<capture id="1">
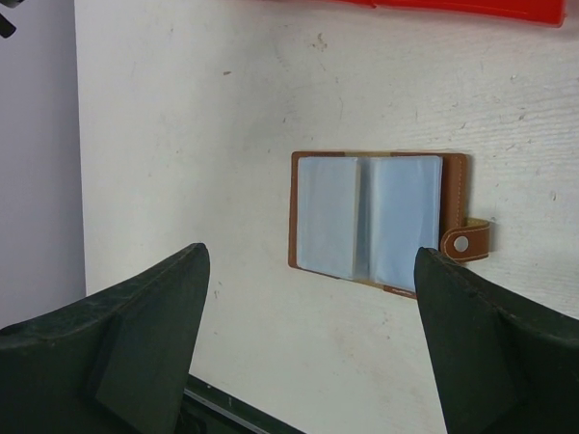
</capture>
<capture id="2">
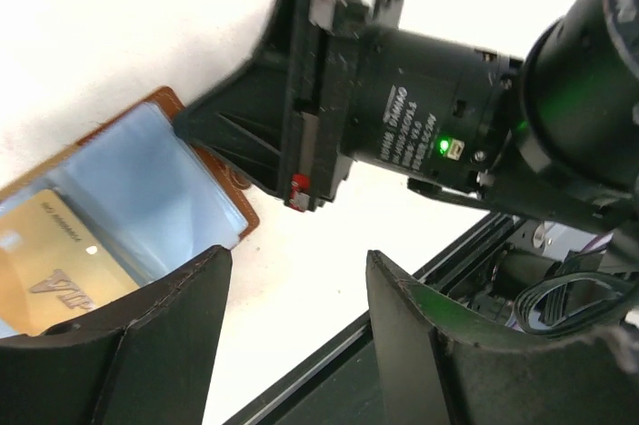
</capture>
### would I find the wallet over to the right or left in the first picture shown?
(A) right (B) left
A

